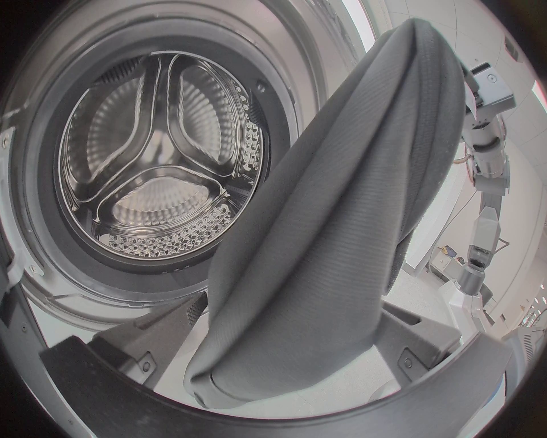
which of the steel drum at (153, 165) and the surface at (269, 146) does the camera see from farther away The steel drum at (153, 165).
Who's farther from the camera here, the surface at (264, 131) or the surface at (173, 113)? The surface at (173, 113).
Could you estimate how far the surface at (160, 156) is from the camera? 11 inches.
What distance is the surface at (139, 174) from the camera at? 11 inches.
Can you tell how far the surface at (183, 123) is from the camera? 11 inches.
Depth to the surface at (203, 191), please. 18 inches.
